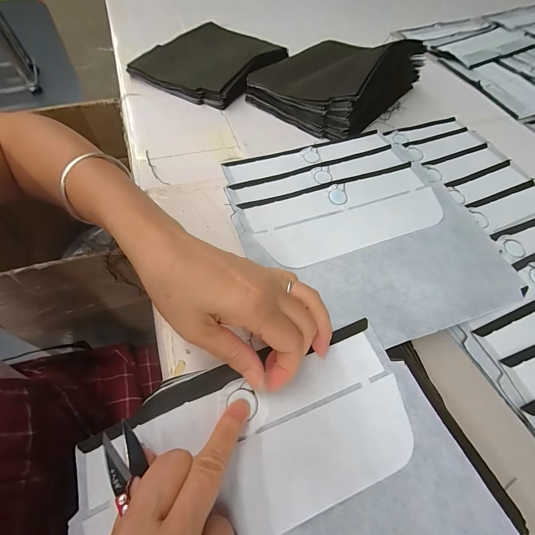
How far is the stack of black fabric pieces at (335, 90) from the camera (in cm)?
50.2
